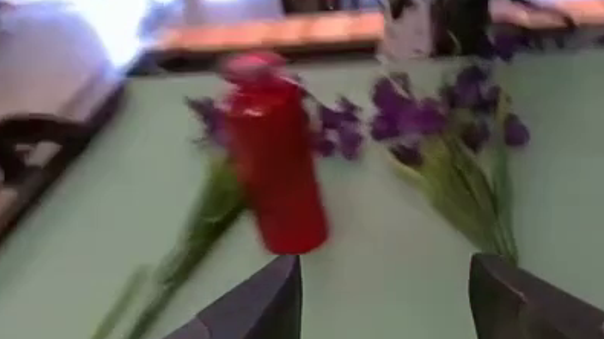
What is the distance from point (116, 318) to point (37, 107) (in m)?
2.581

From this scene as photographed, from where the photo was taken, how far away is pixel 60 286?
352 millimetres

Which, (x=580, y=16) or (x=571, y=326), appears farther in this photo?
(x=580, y=16)

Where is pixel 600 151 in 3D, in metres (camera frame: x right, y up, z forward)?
(0.226, 0.014, 0.357)

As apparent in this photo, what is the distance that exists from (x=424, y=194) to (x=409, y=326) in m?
0.112

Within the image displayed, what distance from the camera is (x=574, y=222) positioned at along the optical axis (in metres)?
0.311

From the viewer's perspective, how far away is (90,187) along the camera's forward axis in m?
0.442

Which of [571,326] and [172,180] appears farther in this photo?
[172,180]

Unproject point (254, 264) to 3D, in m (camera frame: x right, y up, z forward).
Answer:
(-0.031, -0.065, 0.337)

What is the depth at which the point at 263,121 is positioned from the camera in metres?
0.279

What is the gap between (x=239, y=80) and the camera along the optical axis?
0.932 ft

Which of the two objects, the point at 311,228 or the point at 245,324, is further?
the point at 311,228

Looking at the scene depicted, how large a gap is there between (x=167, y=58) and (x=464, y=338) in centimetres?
46.5

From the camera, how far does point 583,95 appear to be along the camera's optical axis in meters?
0.412

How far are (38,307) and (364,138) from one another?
27.2 centimetres

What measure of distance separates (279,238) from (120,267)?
11.8cm

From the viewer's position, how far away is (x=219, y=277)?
13.13 inches

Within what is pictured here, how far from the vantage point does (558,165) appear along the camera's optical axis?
35.4 centimetres

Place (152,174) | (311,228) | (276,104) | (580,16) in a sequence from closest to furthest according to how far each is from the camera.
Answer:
(276,104)
(311,228)
(152,174)
(580,16)

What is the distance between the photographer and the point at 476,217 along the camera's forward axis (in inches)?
12.82

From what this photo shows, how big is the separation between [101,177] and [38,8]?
394.3 centimetres

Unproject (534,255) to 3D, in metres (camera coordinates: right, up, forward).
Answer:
(0.146, -0.054, 0.297)

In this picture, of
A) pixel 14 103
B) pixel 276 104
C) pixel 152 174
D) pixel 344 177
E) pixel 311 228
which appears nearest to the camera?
pixel 276 104
